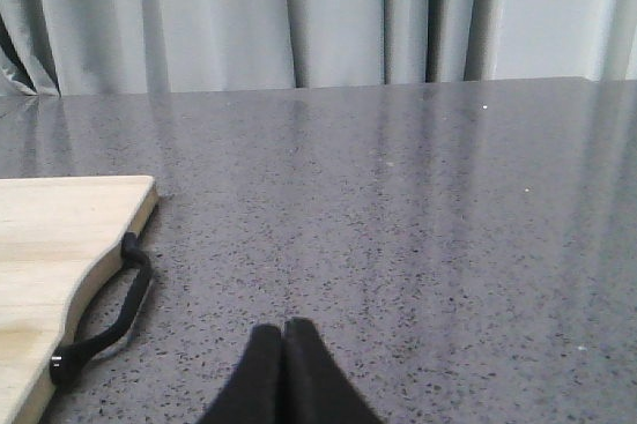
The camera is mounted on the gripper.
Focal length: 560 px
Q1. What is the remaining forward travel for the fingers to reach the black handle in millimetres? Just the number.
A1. 96

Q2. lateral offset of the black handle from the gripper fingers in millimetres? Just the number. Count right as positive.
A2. -87

